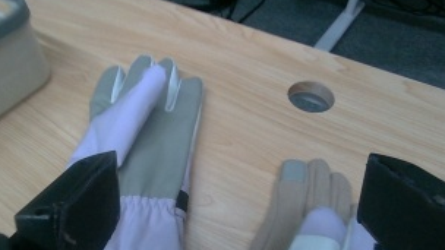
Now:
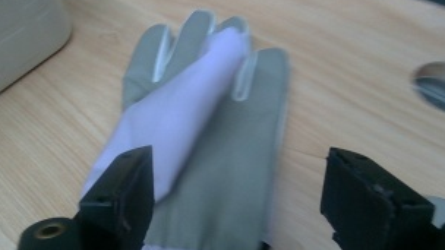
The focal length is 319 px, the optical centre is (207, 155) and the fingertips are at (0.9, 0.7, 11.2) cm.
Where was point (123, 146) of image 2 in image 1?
[90, 142]
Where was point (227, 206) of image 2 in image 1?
[159, 172]
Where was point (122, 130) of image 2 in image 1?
[89, 135]
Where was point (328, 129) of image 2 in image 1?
[231, 127]
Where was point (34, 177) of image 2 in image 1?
[28, 172]
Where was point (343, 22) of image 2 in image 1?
[243, 58]
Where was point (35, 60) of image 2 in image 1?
[23, 95]
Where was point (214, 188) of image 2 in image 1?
[150, 162]
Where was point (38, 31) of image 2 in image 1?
[27, 74]
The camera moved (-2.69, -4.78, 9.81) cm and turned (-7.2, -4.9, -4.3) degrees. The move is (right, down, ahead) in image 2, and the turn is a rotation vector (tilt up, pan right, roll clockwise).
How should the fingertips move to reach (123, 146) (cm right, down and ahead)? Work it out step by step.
In image 1: (90, 142)
Lens distortion: small
Without the rotation = (90, 142) rotated by (7.2, 4.9, 4.3) degrees = (121, 95)
Shift in y = 95 - 146 = -51 px
Pixels from centre = 95 - 155 = -60 px
Depth = (focal length * move down - pixels from centre * move ahead) / shift = (319 * (-4.78) - (-60) * 9.81) / (-51) = (-1524.82 - (-588.6)) / (-51) = -936.22 / (-51) = 18.4 cm
Right of the camera = (x - centre x) * depth / focal length = (123 - 207) * 18.4 / 319 = -4.8 cm
Down from the camera = (y - centre y) * depth / focal length = (146 - 155) * 18.4 / 319 = -0.5 cm
Offset = (right, down, depth) - fingertips = (-4.8, -0.5, 18.4) - (0.9, 0.7, 11.2) = (-5.7, -1.2, 7.2) cm
Would closing now pinch that exact spot? no
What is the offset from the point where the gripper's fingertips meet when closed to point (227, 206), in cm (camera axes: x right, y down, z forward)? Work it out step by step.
In image 1: (159, 172)
Lens distortion: small
Without the rotation = (159, 172) rotated by (7.2, 4.9, 4.3) degrees = (187, 129)
Shift in y = 129 - 206 = -77 px
Pixels from centre = 129 - 155 = -26 px
Depth = (focal length * move down - pixels from centre * move ahead) / shift = (319 * (-4.78) - (-26) * 9.81) / (-77) = (-1524.82 - (-255.06)) / (-77) = -1269.76 / (-77) = 16.5 cm
Right of the camera = (x - centre x) * depth / focal length = (227 - 207) * 16.5 / 319 = 1.0 cm
Down from the camera = (y - centre y) * depth / focal length = (206 - 155) * 16.5 / 319 = 2.6 cm
Offset = (right, down, depth) - fingertips = (1.0, 2.6, 16.5) - (0.9, 0.7, 11.2) = (0.1, 1.9, 5.3) cm
Would closing now pinch that exact spot? no
